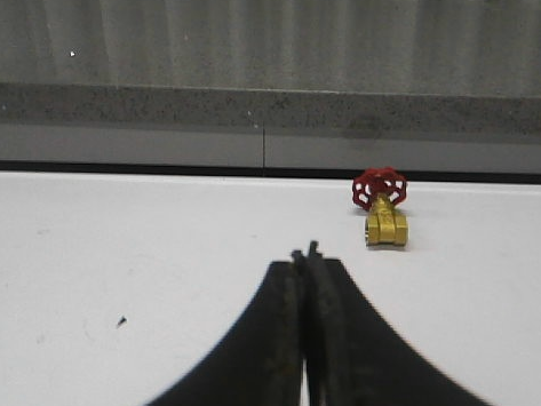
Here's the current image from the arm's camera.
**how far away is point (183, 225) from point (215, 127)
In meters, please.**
approx. 0.13 meters

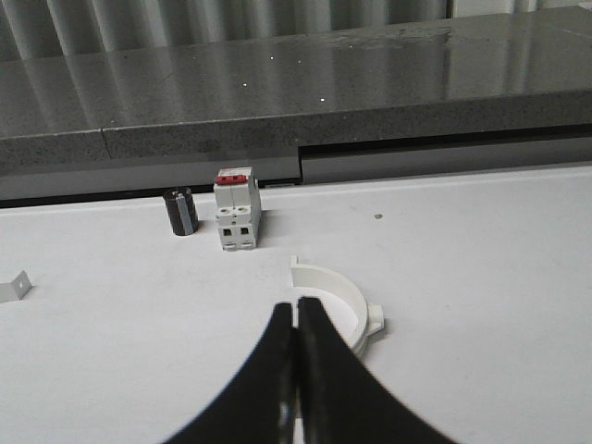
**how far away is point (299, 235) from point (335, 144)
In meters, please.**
approx. 0.16 meters

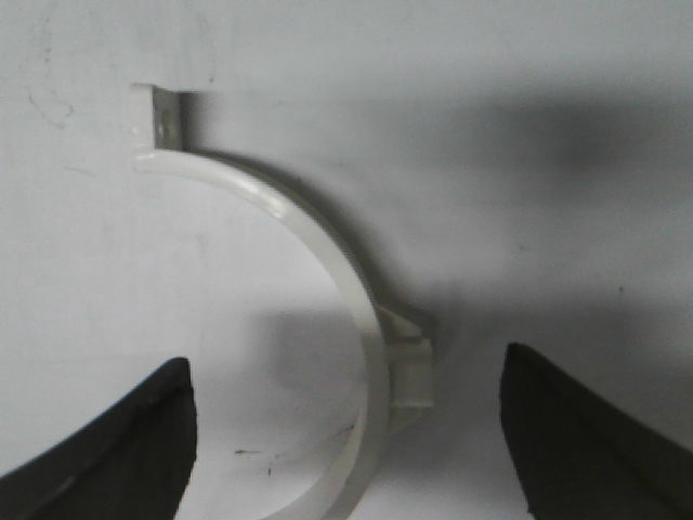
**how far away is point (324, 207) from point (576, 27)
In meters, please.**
approx. 0.08 meters

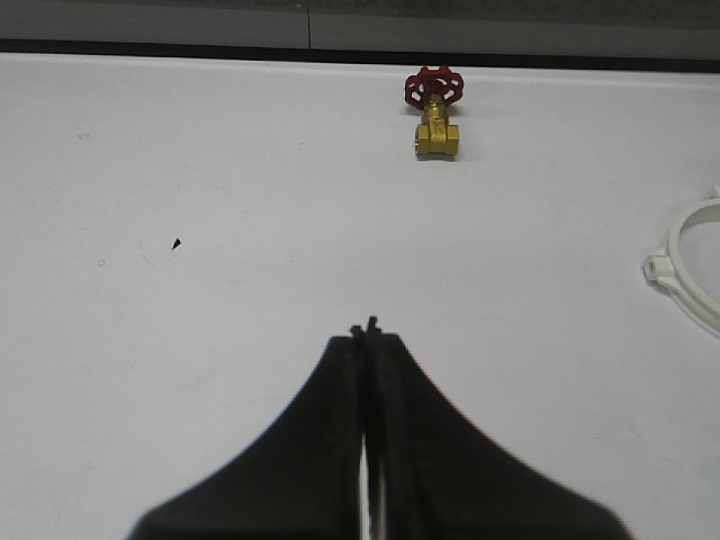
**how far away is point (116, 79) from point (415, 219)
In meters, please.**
approx. 0.32 meters

